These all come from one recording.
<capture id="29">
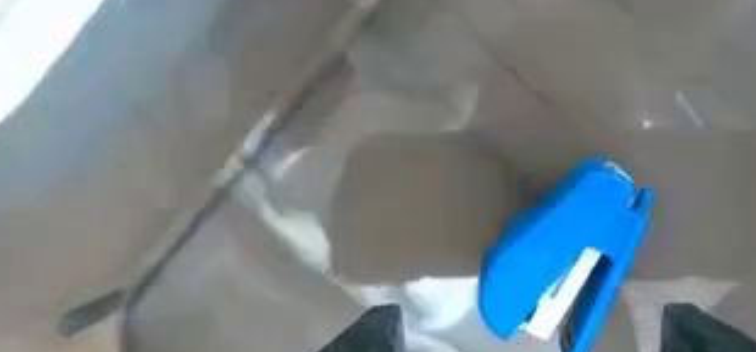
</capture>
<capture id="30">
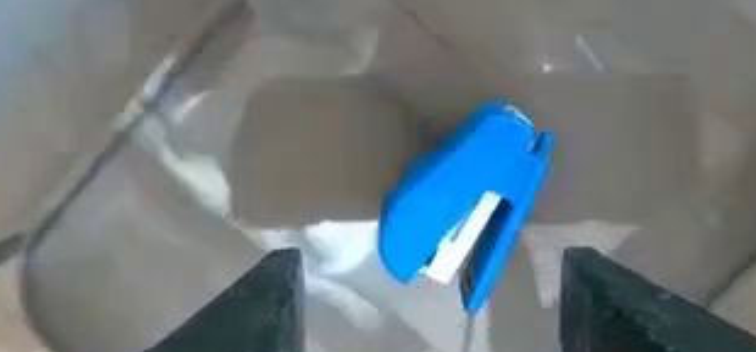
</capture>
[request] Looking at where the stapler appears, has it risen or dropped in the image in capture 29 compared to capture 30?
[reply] dropped
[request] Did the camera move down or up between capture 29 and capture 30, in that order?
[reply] down
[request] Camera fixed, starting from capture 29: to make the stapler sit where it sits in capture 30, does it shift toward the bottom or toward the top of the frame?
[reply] toward the top
